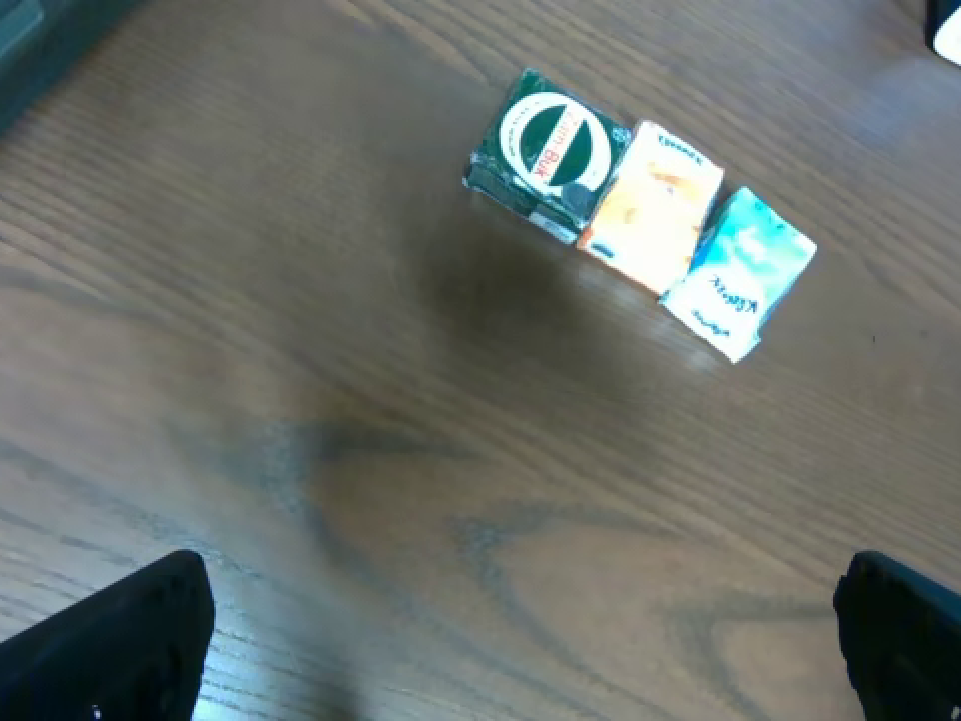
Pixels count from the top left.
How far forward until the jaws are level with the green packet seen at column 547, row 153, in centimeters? 24.8 cm
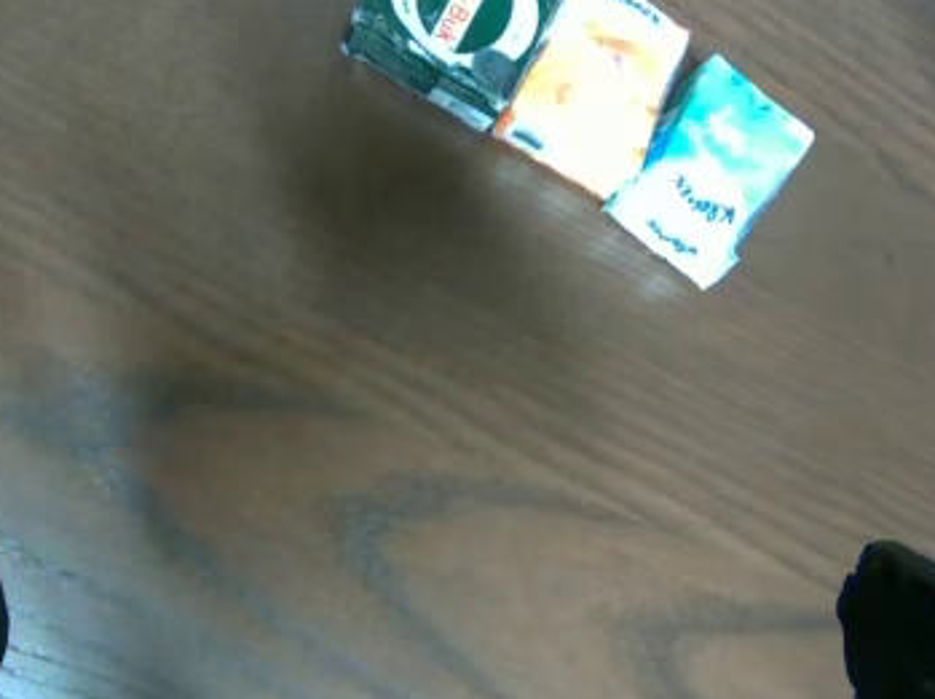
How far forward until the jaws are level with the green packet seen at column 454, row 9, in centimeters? 24.8 cm
